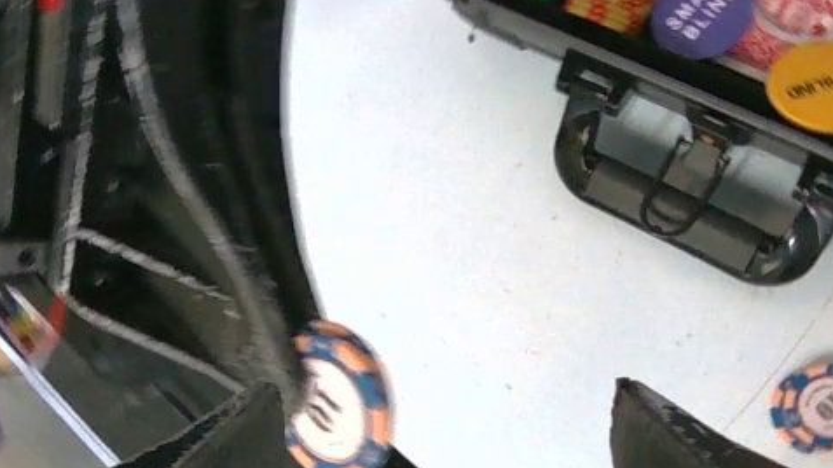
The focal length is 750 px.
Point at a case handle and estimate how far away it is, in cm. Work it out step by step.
Pixel: (657, 201)
Edges: (658, 236), (717, 119)
Size in pixels = √((717 − 658)² + (236 − 119)²) = 131 px
True size ≈ 6.0 cm
Distance from the camera = focal length × true size / size in pixels = 750 × 6.0 / 131 = 34.4 cm
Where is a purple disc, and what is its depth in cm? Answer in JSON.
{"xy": [702, 4], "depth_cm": 34.8}
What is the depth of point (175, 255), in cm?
20.8
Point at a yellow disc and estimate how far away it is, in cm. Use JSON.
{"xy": [826, 82], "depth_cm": 32.5}
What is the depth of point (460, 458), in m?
0.421
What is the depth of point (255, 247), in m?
0.199
